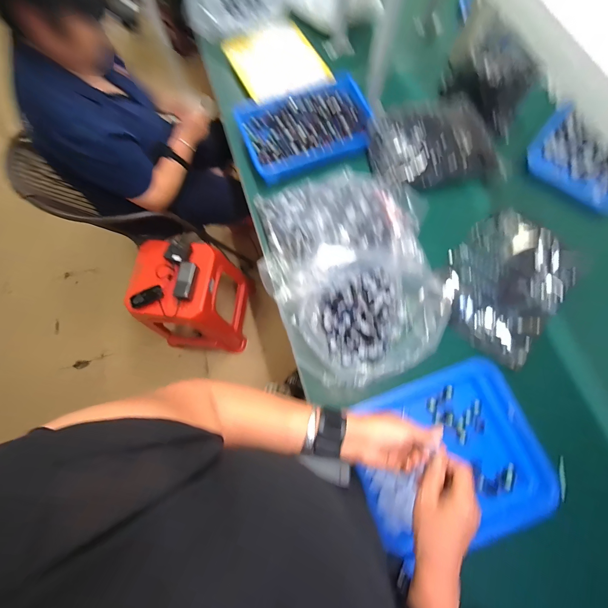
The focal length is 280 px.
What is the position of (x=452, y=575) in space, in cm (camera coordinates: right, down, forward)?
(16.5, 30.1, 31.6)

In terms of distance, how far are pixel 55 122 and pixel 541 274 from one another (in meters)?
1.285

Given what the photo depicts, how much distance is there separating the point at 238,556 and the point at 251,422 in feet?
0.384

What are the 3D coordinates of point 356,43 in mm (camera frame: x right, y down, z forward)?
(181, -895, 977)

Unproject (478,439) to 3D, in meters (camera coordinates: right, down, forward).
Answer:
(0.370, 0.286, 0.602)

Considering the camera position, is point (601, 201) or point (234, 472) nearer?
point (234, 472)

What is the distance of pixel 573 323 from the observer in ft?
2.746

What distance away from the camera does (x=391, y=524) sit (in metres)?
0.551

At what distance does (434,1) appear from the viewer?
3.074 feet

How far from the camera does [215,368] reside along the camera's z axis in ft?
4.730

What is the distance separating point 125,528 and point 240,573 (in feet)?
0.470

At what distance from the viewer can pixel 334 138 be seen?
79.9 cm

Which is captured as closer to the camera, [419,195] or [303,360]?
[303,360]

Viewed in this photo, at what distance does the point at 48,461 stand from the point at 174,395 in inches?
5.82

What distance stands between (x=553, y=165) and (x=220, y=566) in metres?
1.091

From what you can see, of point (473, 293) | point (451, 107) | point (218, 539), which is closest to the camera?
point (218, 539)

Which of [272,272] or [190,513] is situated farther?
[272,272]

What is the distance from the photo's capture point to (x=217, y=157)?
1281 mm

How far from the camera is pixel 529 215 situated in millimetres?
903

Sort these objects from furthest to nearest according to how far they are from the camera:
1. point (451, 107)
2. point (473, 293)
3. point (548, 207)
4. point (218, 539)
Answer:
point (548, 207) > point (451, 107) > point (473, 293) > point (218, 539)

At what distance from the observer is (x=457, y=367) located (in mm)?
632

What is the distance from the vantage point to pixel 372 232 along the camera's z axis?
2.130 feet

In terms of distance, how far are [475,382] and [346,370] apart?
28.0 cm
